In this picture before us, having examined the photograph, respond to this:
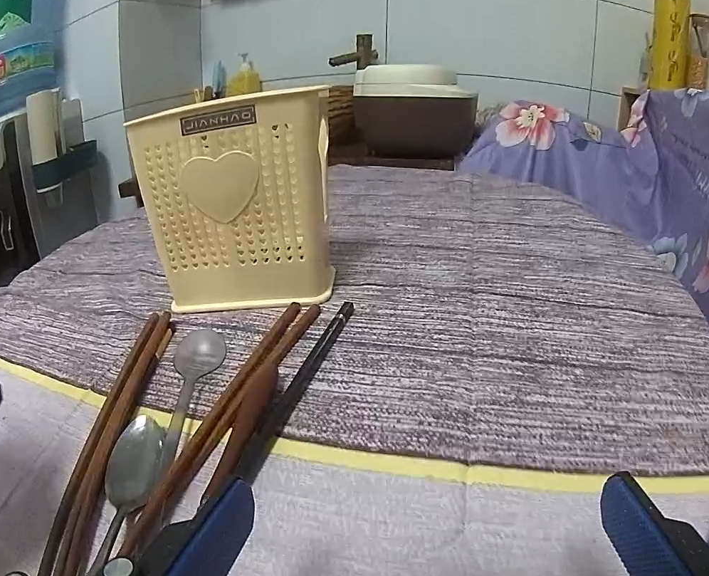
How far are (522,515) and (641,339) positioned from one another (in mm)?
171

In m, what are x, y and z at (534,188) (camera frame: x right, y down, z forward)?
(0.240, -0.144, 0.557)

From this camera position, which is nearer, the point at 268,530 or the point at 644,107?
the point at 268,530

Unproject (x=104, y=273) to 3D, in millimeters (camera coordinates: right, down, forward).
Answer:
(-279, -26, 431)

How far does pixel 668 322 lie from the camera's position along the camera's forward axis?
26.5 cm

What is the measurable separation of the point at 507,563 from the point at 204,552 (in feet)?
0.385

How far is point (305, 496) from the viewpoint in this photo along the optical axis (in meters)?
0.175

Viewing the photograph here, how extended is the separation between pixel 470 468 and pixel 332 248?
27.6 cm

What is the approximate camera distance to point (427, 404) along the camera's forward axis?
0.219 meters

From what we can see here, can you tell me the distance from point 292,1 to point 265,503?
134.3 centimetres

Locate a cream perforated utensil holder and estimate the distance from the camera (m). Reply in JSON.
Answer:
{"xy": [240, 207], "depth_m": 0.290}

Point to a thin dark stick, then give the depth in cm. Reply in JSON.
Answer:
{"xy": [312, 364], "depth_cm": 25.3}

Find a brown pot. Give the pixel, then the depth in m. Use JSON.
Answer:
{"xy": [415, 107], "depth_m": 0.743}

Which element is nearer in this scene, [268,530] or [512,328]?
[268,530]

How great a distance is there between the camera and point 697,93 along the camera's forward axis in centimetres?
63.1

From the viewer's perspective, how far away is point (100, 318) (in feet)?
1.126

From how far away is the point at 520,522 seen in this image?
15.0 centimetres

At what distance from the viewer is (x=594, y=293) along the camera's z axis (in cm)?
30.6

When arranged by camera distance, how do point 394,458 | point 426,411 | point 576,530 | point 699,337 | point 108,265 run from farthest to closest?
point 108,265 > point 699,337 > point 426,411 > point 394,458 > point 576,530

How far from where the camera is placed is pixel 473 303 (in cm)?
30.6
